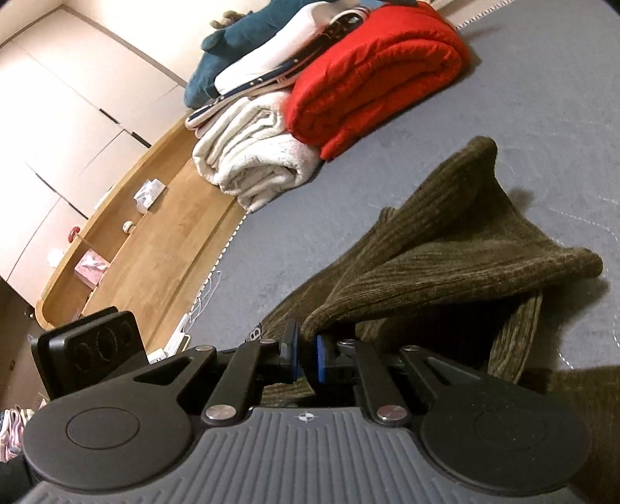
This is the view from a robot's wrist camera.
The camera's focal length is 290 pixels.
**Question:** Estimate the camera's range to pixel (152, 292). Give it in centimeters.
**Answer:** The depth of pixel (152, 292) is 110 cm.

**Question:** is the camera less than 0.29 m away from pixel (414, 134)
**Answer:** No

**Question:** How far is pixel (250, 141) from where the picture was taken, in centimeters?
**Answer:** From the viewpoint of this photo, pixel (250, 141) is 98 cm away.

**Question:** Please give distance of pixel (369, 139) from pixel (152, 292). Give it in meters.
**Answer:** Between pixel (369, 139) and pixel (152, 292), the distance is 1.02 m.

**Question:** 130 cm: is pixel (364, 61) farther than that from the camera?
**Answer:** No

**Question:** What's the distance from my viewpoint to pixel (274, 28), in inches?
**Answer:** In this image, the depth of pixel (274, 28) is roughly 29 in.

